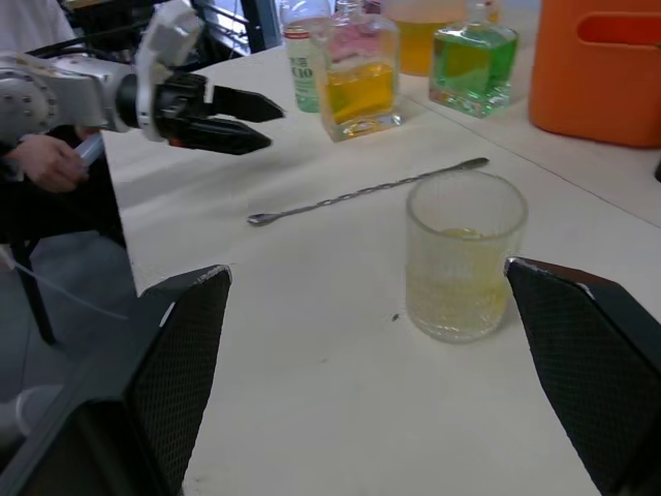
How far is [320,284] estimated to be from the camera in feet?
1.04

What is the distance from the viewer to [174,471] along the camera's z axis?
0.07 m

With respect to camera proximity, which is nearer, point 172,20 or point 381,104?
point 172,20

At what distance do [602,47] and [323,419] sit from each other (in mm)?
400

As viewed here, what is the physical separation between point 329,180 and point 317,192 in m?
0.02

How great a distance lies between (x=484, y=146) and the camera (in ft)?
1.46

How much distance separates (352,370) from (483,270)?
0.10 m

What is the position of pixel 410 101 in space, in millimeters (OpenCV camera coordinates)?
(109, -195, 547)

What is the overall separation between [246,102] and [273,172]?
0.252 feet

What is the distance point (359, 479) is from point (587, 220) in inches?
11.04

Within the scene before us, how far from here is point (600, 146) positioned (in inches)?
16.63

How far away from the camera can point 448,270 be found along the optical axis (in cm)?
22.7

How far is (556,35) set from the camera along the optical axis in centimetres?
38.5

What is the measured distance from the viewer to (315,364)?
26.7 centimetres

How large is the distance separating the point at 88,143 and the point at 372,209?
0.75m

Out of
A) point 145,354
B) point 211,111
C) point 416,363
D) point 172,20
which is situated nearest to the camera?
point 145,354

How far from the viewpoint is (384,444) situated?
0.23 metres

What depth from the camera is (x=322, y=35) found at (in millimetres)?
438

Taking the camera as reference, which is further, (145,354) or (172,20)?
(172,20)

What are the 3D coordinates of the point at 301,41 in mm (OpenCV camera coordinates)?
(-35, -251, 498)

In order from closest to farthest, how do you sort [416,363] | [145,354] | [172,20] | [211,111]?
[145,354] → [416,363] → [172,20] → [211,111]

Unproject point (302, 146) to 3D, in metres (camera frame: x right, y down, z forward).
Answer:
(-0.032, -0.119, 0.485)

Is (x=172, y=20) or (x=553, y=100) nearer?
(x=172, y=20)
